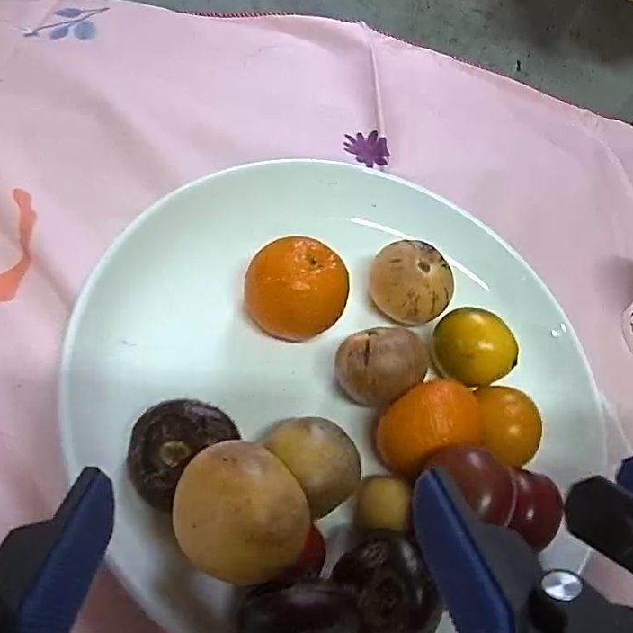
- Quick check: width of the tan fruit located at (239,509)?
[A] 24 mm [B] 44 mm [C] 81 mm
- [B]
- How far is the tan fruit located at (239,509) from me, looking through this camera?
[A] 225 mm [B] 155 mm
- [B]
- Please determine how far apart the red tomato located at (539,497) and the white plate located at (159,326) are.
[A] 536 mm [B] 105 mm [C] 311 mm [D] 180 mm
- [D]
